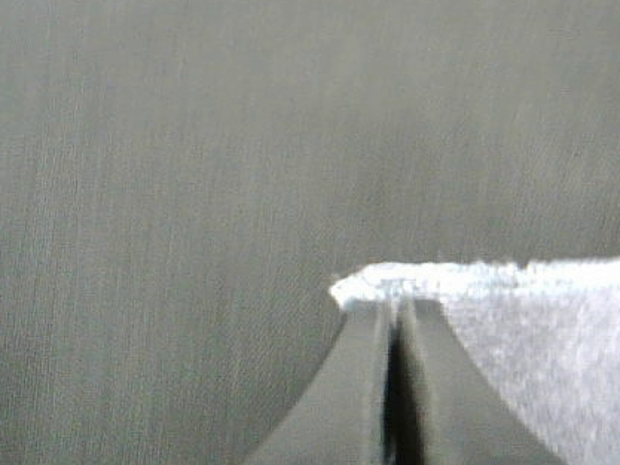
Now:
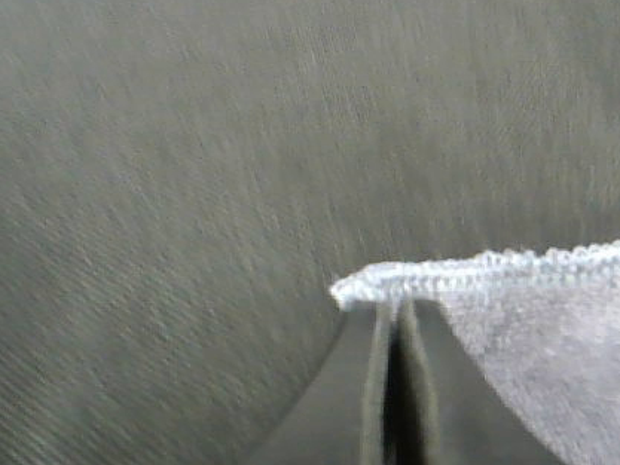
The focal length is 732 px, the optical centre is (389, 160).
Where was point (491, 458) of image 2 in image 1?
on the gripper
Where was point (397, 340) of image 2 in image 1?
on the gripper
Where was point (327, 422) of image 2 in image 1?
on the gripper
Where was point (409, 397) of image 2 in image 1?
on the gripper
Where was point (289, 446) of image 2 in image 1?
on the gripper
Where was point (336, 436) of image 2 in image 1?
on the gripper
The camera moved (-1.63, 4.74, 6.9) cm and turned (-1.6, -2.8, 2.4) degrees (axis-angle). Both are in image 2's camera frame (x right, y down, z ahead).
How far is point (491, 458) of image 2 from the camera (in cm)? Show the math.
Same point in image 1: it moves with the camera, so can't triangulate
Depth by eye ≈ 7.4 cm
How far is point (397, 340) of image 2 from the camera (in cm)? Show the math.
Same point in image 1: it moves with the camera, so can't triangulate
Depth by eye ≈ 10.3 cm
